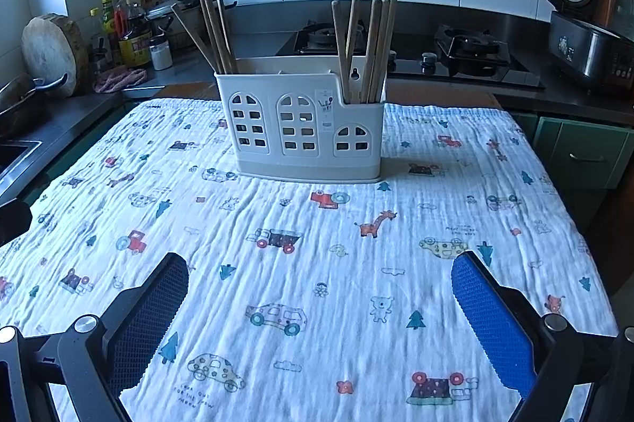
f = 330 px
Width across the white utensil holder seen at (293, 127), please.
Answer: 18.4 centimetres
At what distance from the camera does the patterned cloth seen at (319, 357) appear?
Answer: 22.7 centimetres
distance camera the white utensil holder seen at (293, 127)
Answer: 37.1 centimetres
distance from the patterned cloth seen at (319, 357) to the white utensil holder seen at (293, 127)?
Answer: 24.4 centimetres
